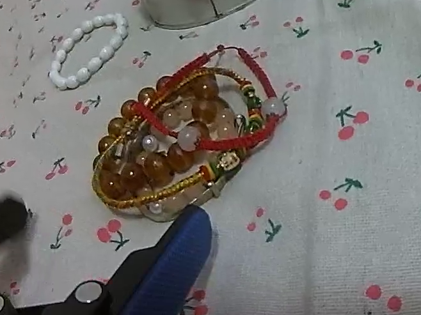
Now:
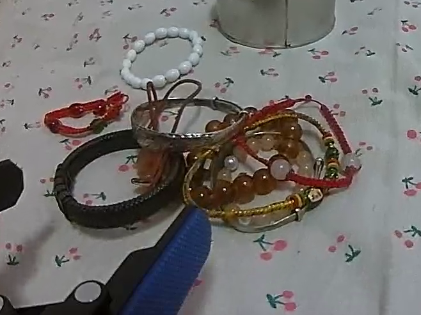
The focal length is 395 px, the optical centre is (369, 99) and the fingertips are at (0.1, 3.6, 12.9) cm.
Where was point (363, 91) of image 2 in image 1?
[285, 24]
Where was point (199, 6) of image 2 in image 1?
out of view
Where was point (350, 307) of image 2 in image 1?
[268, 305]
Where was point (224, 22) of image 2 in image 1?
out of view
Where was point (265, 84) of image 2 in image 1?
[183, 48]
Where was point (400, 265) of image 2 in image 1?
[331, 237]
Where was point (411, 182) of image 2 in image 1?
[348, 114]
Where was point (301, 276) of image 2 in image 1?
[214, 269]
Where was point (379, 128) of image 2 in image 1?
[307, 61]
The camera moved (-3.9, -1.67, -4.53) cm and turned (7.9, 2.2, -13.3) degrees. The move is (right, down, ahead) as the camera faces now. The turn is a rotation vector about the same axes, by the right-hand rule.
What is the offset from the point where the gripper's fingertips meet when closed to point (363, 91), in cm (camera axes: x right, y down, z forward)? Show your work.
Same point in image 1: (285, 24)
Lens distortion: small
With the camera's turn undone = (285, 24) rotated by (-7.9, -2.2, 13.3) degrees = (284, 60)
Parallax in x = 284 - 363 = -79 px
Pixels from centre = 284 - 369 = -85 px
Depth = (focal length * move right - pixels from centre * move ahead) / parallax = (395 * (-3.9) - (-85) * (-4.53)) / (-79) = (-1540.5 - 385.05) / (-79) = -1925.55 / (-79) = 24.4 cm
Right of the camera = (x - centre x) * depth / focal length = (363 - 369) * 24.4 / 395 = -0.4 cm
Down from the camera = (y - centre y) * depth / focal length = (91 - 99) * 24.4 / 395 = -0.5 cm
Offset = (right, down, depth) - fingertips = (-0.4, -0.5, 24.4) - (0.1, 3.6, 12.9) = (-0.5, -4.1, 11.5) cm
Between the fingers? no
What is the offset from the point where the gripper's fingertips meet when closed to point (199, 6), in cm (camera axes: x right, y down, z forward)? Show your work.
Same point in image 1: out of view, so can't triangulate
Depth ~ 31.7 cm
Right of the camera ~ -14.9 cm
Down from the camera ~ -8.2 cm
Offset = (right, down, depth) - fingertips = (-14.9, -8.2, 31.7) - (0.1, 3.6, 12.9) = (-15.0, -11.8, 18.8) cm
Between the fingers? no
